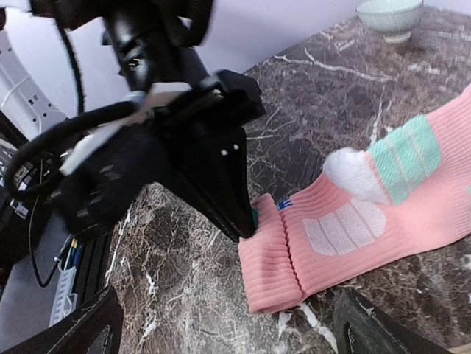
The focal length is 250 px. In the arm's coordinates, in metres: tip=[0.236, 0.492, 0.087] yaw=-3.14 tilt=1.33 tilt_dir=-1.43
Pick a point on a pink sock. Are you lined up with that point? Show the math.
Pink sock: at (386, 203)
Spot straight below the gripper: (286, 336)
Error right in the picture ≈ 0.087 m
Error up in the picture ≈ 0.060 m
Picture right, in the arm's axes = (cos(yaw), sin(yaw)) = (cos(-3.14), sin(-3.14)) = (-1.000, -0.002)
Picture up, in the arm's axes = (-sin(yaw), cos(yaw)) = (0.002, -1.000)
Move = error right * picture right + error up * picture up = 0.087 * (-1.000, -0.002) + 0.060 * (0.002, -1.000) = (-0.087, -0.060) m
New position = tip + move = (0.236, 0.492) + (-0.087, -0.060) = (0.149, 0.432) m
Length of the move = sqrt((-0.087)^2 + (-0.060)^2) = 0.106 m
Lined up (within 0.02 m)? 0.106 >= 0.02, so no
